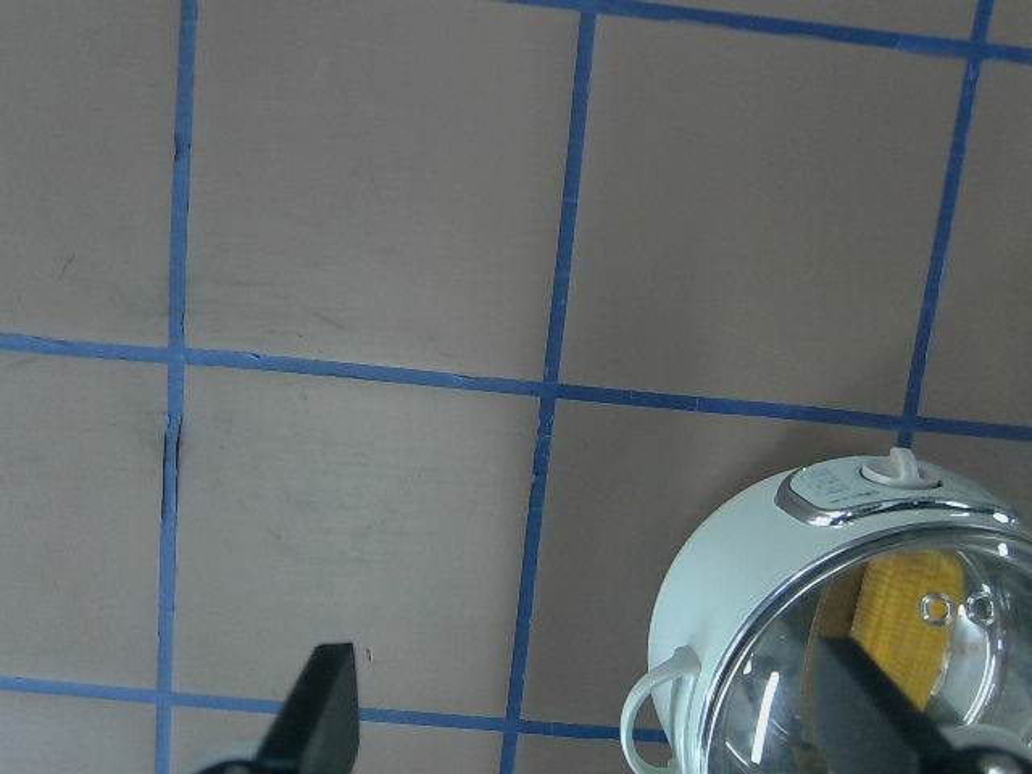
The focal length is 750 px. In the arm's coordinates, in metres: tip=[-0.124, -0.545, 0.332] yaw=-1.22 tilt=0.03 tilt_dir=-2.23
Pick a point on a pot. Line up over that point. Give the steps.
Pot: pixel (726, 581)
Spot straight below the gripper: (530, 409)
Offset right in the image ~ 0.104 m
Offset up in the image ~ -0.083 m
Image right, in the arm's axes = (cos(yaw), sin(yaw)) = (cos(-1.22), sin(-1.22)) = (0.344, -0.939)
Image up, in the arm's axes = (-sin(yaw), cos(yaw)) = (0.939, 0.344)
Move = offset right * image right + offset up * image up = 0.104 * (0.344, -0.939) + (-0.083) * (0.939, 0.344) = (-0.042, -0.126) m
New position = tip + move = (-0.124, -0.545) + (-0.042, -0.126) = (-0.166, -0.671) m
Length of the move = sqrt((-0.042)**2 + (-0.126)**2) = 0.133 m
Lined up before moving (within 0.02 m)? 0.133 >= 0.02, so no
